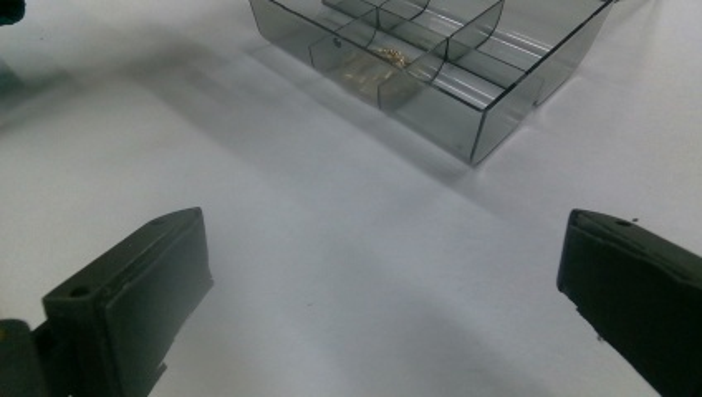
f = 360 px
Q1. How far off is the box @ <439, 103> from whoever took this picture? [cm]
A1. 16.6 centimeters

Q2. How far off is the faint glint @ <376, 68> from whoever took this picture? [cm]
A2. 18.4 centimeters

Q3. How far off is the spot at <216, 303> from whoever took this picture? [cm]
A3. 15.9 centimeters

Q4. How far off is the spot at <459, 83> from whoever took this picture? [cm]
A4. 21.7 centimeters

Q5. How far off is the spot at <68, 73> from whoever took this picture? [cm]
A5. 27.4 centimeters

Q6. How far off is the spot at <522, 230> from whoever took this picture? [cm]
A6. 16.5 centimeters

